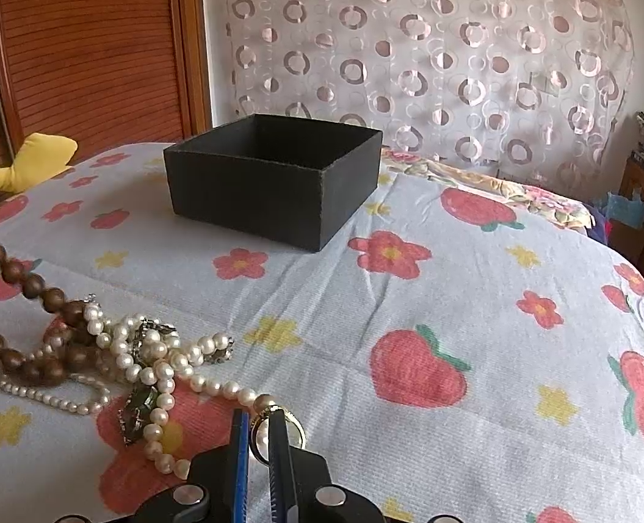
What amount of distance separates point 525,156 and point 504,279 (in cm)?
193.2

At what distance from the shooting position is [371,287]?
215 millimetres

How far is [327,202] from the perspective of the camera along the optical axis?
0.23 m

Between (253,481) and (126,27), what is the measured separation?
1261 millimetres

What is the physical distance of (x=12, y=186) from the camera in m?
0.55

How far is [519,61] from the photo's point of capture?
1.54 meters

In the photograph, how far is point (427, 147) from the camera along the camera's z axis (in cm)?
197.8

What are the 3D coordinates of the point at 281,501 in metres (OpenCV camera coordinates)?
(-0.008, 0.053, 0.072)

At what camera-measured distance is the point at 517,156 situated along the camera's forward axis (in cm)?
180.1

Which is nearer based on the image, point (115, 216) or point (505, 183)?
point (115, 216)

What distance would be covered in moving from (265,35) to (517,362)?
2237mm

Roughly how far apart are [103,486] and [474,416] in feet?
0.51

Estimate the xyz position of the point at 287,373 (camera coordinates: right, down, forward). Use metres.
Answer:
(-0.015, 0.049, 0.159)

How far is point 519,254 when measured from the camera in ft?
0.87

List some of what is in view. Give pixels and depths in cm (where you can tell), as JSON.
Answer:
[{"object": "gold ring", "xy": [300, 429]}, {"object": "open black box", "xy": [276, 186], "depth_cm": 22.7}, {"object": "brown wooden bead necklace", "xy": [16, 290]}]

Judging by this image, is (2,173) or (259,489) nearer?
(259,489)

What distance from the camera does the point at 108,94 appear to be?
919mm

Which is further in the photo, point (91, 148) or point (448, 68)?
point (448, 68)
